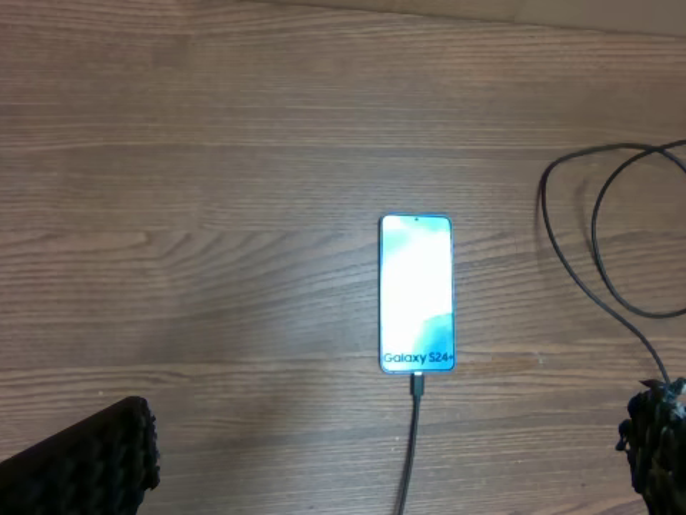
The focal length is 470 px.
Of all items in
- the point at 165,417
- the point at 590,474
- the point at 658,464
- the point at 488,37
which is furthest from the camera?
the point at 488,37

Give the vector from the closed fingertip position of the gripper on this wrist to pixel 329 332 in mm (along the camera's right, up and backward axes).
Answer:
(-19, -40, -363)

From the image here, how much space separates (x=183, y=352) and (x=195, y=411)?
0.178 feet

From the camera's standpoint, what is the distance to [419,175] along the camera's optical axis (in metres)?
0.49

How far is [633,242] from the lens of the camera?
0.51m

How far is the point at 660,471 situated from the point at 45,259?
49.3 centimetres

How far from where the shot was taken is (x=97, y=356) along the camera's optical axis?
1.424 ft

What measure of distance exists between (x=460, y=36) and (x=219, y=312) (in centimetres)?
40.7

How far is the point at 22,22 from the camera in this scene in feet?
1.57

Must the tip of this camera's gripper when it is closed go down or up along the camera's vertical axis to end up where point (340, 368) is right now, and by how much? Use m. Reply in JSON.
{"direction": "down", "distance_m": 0.074}

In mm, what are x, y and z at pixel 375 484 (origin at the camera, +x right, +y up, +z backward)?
(31, -216, -439)

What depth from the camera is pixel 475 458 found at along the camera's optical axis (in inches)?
17.78

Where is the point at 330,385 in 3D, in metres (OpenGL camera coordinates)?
(-0.011, -0.123, -0.450)

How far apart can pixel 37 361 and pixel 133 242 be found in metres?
0.13

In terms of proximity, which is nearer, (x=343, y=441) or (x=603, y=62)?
(x=343, y=441)

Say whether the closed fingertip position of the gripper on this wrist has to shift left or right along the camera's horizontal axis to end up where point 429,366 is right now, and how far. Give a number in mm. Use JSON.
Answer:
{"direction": "right", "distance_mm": 79}

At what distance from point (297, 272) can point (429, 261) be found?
133 millimetres

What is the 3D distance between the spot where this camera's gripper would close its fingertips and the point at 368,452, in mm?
380

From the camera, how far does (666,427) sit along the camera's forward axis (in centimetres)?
8.0

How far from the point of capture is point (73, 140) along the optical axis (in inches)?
18.33

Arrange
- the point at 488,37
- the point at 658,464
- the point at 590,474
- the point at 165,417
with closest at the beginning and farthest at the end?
the point at 658,464, the point at 165,417, the point at 590,474, the point at 488,37

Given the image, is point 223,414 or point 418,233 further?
point 418,233

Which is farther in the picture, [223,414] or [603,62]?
[603,62]

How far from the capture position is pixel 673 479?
7.7 centimetres

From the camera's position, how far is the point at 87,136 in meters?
0.47

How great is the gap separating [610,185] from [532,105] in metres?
0.13

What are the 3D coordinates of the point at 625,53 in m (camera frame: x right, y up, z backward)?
(0.352, 0.254, -0.550)
